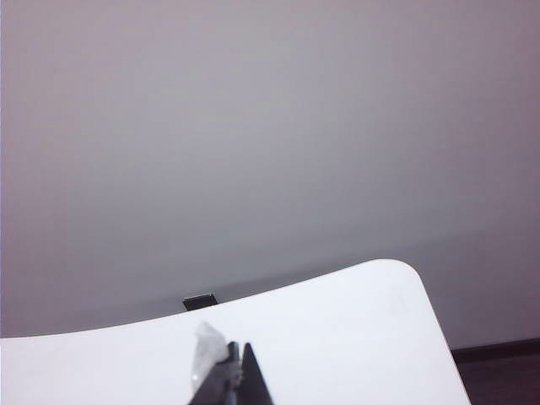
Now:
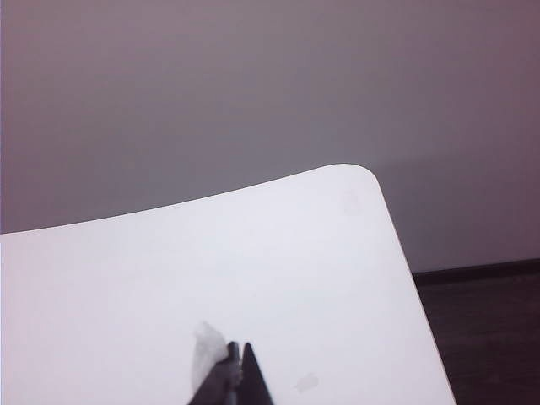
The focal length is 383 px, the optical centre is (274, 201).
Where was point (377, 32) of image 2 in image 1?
[406, 128]
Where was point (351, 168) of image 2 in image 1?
[394, 263]
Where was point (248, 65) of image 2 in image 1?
[289, 162]
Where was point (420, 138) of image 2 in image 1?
[458, 217]
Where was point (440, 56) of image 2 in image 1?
[468, 144]
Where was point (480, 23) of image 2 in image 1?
[503, 113]
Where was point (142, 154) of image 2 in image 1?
[194, 243]
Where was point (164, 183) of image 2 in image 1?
[213, 267]
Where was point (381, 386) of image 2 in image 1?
out of view
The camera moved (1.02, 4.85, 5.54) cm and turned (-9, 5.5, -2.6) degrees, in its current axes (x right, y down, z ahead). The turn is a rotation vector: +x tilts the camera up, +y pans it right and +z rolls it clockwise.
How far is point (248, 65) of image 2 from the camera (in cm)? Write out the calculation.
In image 1: (289, 162)
Lens distortion: small
Corrected for the turn = (289, 162) rotated by (9, -5.5, 2.6) degrees = (255, 100)
Parallax in y = 100 − 65 = 35 px
Pixels from centre = 100 − 201 = -101 px
Depth = (focal length × move down − pixels from centre × move ahead) / parallax = (383 × 4.85 − (-101) × 5.54) / 35 = (1857.55 − (-559.54)) / 35 = 2417.09 / 35 = 69.1 cm
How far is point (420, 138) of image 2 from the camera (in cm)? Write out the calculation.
In image 1: (458, 217)
Lens distortion: small
Corrected for the turn = (458, 217) rotated by (9, -5.5, 2.6) degrees = (416, 164)
Parallax in y = 164 − 138 = 26 px
Pixels from centre = 164 − 201 = -37 px
Depth = (focal length × move down − pixels from centre × move ahead) / parallax = (383 × 4.85 − (-37) × 5.54) / 26 = (1857.55 − (-204.98)) / 26 = 2062.53 / 26 = 79.3 cm
